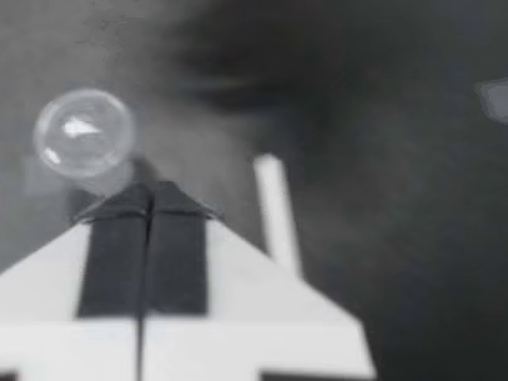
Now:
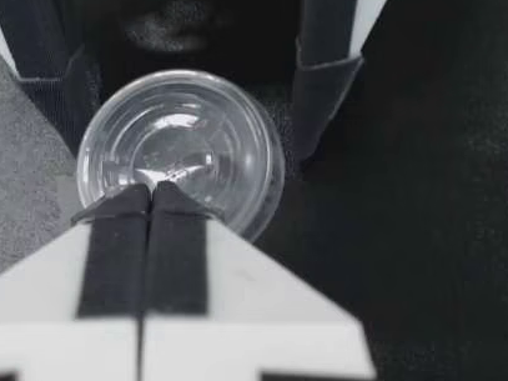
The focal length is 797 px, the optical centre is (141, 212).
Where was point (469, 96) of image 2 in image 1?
[250, 113]
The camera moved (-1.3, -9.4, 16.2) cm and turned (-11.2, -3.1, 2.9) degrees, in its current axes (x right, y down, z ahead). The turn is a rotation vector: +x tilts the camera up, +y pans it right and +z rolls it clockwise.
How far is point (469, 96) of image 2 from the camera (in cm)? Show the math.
In image 1: (250, 113)
Lens distortion: small
Without the rotation = (250, 113) rotated by (11.2, 3.1, -2.9) degrees = (291, -60)
Disparity in x = 291 − 469 = -178 px
Pixels from centre = 291 − 141 = 150 px
Depth = (focal length × move right − pixels from centre × move ahead) ÷ disparity = (797 × (-1.3) − 150 × 16.2) ÷ (-178) = (-1036.1 − 2430) ÷ (-178) = -3466.1 ÷ (-178) = 19.5 cm
